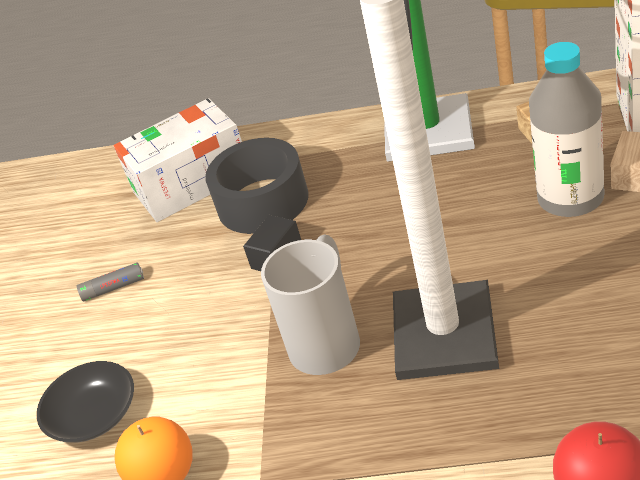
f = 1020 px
Q: What does the bowl measure across?
A: The true width of the bowl is 8.8 cm.
Q: Determine the physical width of the bottle.
A: Measured across, the bottle comes to 6.1 cm.
Q: Jaw opening for the roll of tape?
A: Edge to edge, the roll of tape spans 9.7 cm.
Q: Is it the roll of tape or the bottle that's closer to the camera?
A: Between the roll of tape and the bottle, the one closer to the camera is the bottle.
